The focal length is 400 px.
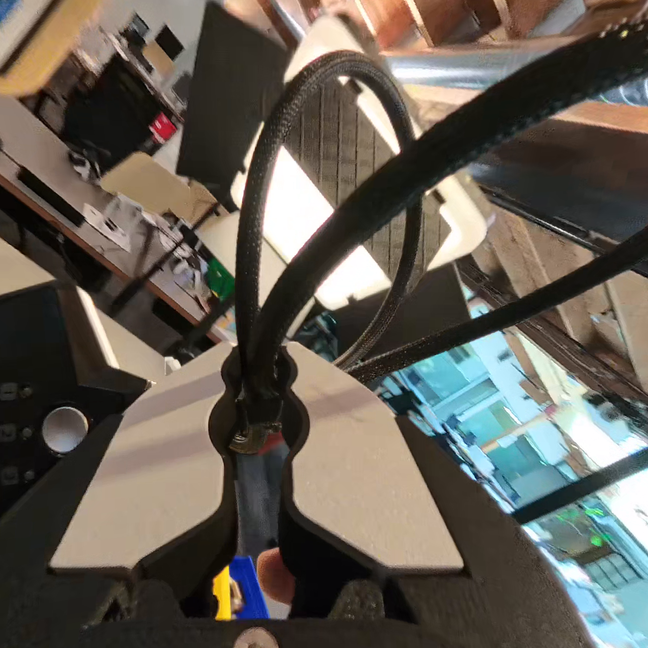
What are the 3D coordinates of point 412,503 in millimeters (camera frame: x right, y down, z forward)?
(15, 33, 73)

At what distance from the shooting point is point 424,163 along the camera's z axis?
7.5cm

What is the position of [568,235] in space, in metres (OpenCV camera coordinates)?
(2.141, -0.743, 4.182)

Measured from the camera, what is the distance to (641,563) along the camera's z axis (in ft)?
16.49

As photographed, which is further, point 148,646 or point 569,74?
point 569,74

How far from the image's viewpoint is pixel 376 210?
75 millimetres

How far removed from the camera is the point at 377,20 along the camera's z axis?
497.2cm

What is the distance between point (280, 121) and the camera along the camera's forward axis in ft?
0.38

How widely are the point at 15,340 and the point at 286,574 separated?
0.356 ft

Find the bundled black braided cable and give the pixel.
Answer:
(256, 393)

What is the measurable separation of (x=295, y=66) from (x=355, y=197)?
0.33 meters

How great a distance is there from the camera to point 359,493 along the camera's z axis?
0.07 m

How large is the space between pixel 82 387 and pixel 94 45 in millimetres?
4310

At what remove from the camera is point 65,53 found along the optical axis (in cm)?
36.5

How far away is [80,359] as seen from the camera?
0.374 ft

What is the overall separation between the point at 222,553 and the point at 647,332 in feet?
20.00
